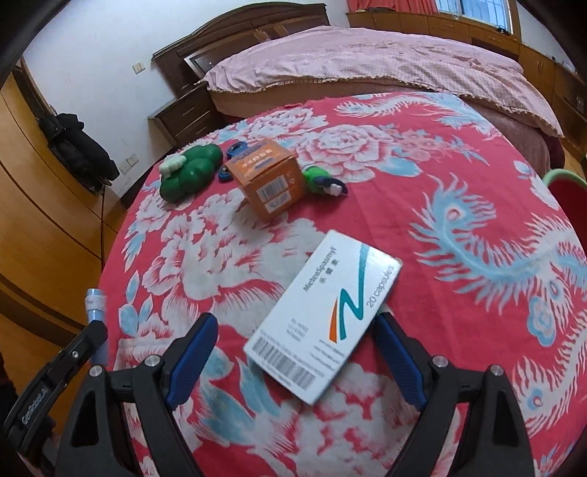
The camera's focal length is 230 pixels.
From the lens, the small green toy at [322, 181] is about sixteen centimetres away.
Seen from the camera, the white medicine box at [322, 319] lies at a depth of eleven centimetres.
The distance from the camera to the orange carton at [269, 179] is fifteen centimetres.
